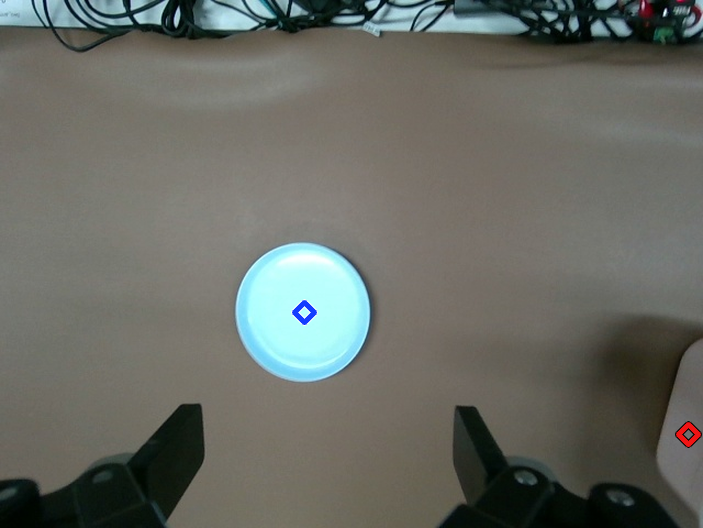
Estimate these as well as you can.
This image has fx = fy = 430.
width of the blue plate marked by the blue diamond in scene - 18.6 centimetres.
